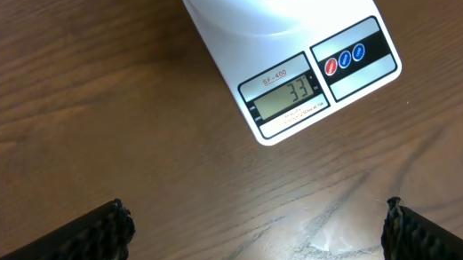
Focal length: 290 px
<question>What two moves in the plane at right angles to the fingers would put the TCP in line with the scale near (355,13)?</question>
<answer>3.4 inches right and 1.8 inches up</answer>
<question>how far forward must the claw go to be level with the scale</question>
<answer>Approx. 8.0 inches</answer>
